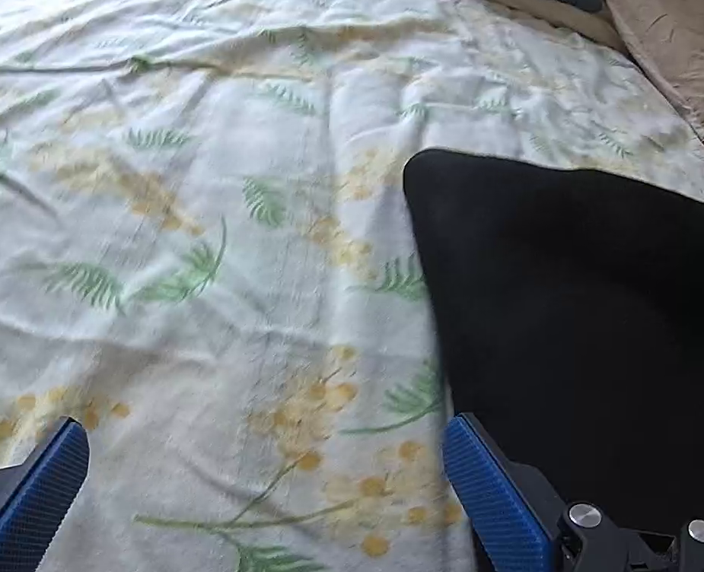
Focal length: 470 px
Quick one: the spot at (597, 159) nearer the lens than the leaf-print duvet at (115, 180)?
Nope.
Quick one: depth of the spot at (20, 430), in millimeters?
126 mm.
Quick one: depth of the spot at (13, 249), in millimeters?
166 mm.
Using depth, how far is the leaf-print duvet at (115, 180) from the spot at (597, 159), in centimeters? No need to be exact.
37 cm.
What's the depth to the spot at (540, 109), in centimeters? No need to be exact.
39 cm.
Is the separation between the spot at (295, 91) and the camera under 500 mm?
Yep.
